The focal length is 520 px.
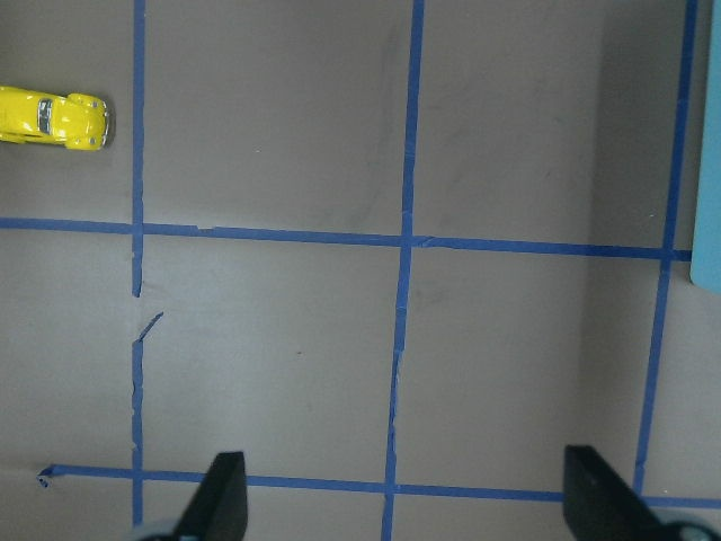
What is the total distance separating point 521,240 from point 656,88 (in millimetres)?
177

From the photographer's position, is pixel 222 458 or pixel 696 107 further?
pixel 696 107

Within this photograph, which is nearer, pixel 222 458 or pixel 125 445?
pixel 222 458

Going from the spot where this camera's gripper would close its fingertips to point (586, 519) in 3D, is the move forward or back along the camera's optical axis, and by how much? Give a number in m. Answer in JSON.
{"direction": "back", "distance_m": 0.030}

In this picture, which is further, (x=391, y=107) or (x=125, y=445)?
(x=125, y=445)

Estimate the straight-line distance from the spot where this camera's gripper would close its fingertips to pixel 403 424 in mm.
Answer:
353

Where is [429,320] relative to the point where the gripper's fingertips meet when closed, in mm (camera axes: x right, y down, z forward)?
(51, -11, 328)

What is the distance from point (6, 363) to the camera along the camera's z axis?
1.633ft

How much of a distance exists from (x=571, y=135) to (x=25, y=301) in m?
0.525

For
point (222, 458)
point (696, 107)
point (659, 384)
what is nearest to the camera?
point (222, 458)

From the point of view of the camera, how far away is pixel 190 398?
0.500 metres

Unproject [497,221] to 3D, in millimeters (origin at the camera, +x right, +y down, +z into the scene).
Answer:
(122, -45, 477)

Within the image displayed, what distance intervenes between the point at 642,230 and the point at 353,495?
369mm

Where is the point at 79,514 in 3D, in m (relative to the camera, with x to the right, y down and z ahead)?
(-0.280, 0.241, 0.516)

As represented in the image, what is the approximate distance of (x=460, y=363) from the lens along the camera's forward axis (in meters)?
0.493

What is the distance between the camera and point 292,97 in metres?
0.466

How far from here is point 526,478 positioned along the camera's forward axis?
506mm

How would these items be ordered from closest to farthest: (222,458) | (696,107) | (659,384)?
(222,458), (696,107), (659,384)

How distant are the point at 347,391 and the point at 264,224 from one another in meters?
0.175

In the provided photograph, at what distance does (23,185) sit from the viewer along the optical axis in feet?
1.571

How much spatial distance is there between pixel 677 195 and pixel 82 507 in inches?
25.15

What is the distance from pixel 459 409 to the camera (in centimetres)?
49.8

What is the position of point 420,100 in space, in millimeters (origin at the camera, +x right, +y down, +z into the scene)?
(51, -151, 465)

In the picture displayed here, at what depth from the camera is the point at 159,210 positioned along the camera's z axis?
1.572ft

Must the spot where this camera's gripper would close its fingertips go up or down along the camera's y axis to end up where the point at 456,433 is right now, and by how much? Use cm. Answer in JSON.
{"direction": "down", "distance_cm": 9.8}

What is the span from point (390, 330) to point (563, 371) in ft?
0.551

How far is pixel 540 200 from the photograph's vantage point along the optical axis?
474 mm
